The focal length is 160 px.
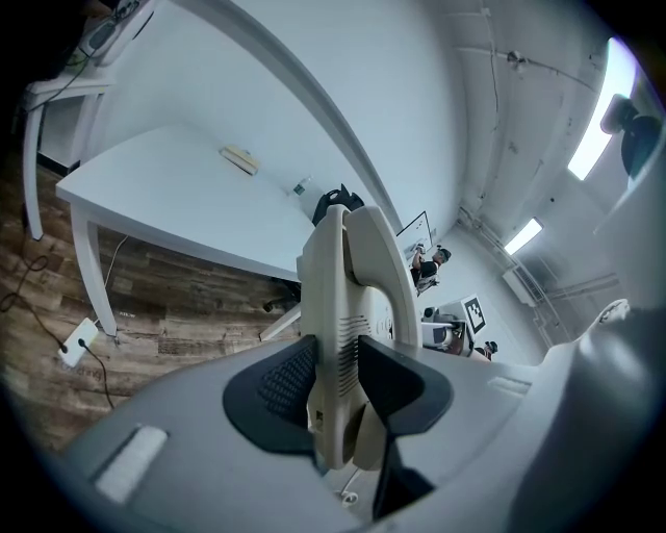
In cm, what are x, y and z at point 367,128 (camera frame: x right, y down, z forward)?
(27.7, -117.5, 109.9)

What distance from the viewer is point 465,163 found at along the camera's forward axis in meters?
2.004

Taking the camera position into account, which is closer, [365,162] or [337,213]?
[337,213]

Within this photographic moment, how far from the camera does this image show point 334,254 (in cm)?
11.0

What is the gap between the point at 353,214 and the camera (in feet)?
0.387

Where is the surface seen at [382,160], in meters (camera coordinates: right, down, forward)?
(0.479, -1.063, 1.413)

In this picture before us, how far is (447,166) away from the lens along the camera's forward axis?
1881 mm

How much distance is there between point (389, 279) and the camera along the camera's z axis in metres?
0.106

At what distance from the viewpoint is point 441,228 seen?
3376 millimetres

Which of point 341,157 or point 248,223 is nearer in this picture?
point 248,223

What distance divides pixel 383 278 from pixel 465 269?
460.1 centimetres

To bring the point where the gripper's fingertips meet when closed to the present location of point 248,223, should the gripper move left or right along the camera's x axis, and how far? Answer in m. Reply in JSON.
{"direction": "left", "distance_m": 0.292}

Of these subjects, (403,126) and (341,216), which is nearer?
(341,216)

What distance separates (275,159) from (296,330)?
1449 millimetres

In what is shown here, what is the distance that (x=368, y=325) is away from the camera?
0.119m

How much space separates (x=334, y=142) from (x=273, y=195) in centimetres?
85.5

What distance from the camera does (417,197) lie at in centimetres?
210.1

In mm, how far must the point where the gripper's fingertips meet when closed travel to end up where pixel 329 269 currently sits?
51

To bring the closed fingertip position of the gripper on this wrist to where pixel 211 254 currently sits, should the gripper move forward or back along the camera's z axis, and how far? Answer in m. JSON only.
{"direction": "forward", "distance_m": 0.193}

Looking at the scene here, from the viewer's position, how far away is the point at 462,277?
3.330 metres

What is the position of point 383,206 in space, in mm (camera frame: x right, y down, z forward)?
(675, -815, 2105)

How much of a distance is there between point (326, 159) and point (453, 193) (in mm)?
2692

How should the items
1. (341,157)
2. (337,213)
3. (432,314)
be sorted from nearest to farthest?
(337,213) → (432,314) → (341,157)

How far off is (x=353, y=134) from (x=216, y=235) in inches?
55.15

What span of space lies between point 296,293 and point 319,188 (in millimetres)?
1053

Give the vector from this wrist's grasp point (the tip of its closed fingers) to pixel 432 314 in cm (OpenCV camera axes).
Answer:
(17.8, 4.5, 15.9)

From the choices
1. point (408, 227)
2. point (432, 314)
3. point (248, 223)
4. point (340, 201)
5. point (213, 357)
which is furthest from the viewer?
point (408, 227)
